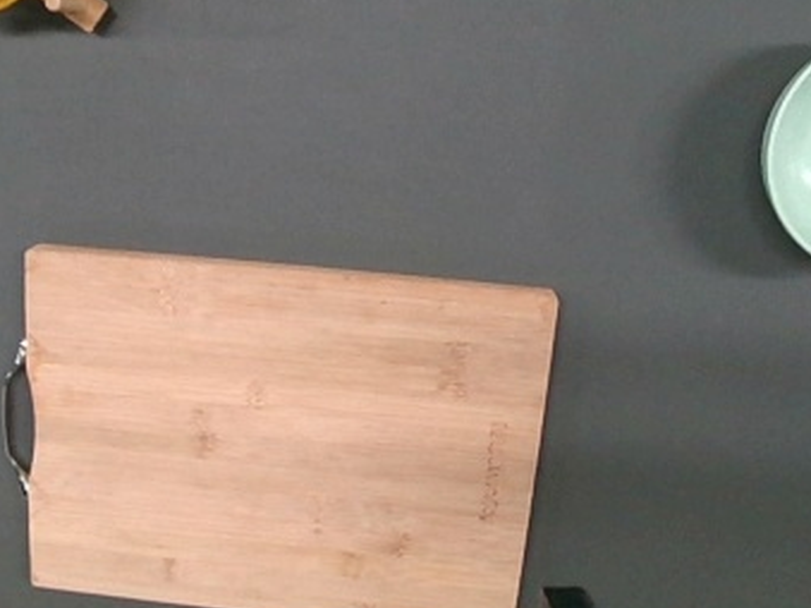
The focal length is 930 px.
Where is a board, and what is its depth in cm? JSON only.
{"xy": [305, 444], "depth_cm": 59.1}
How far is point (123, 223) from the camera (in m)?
0.579
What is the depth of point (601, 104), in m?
0.540
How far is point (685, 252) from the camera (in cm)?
55.5
